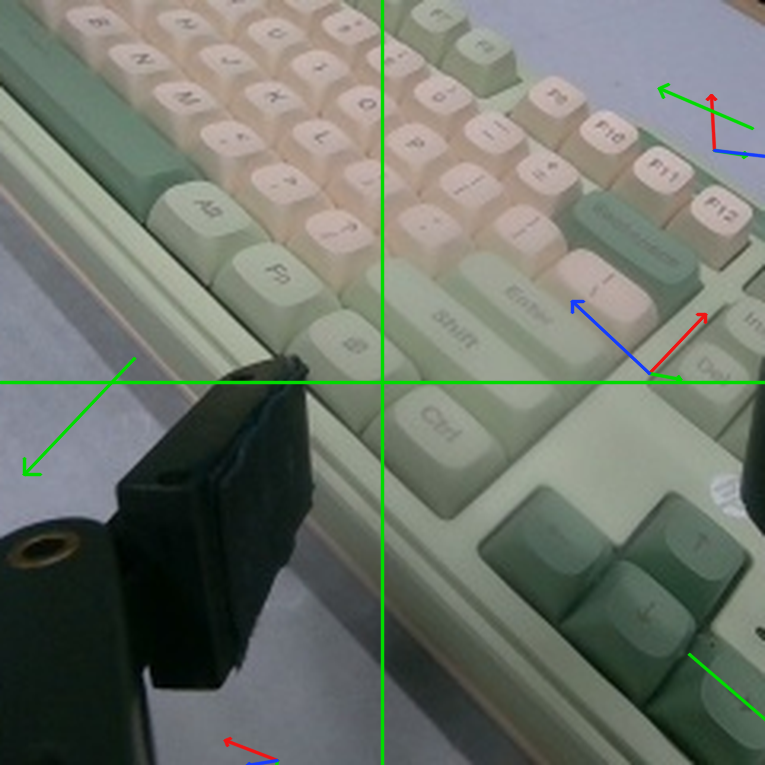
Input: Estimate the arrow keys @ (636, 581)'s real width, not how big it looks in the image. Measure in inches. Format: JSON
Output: {"answer_in": 0.6}
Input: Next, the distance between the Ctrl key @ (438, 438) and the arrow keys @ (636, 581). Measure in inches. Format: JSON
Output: {"answer_in": 1.7}
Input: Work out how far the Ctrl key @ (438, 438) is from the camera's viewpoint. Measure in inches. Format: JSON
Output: {"answer_in": 5.0}
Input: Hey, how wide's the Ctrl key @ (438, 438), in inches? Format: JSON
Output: {"answer_in": 0.9}
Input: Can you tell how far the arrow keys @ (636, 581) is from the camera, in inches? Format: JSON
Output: {"answer_in": 4.7}
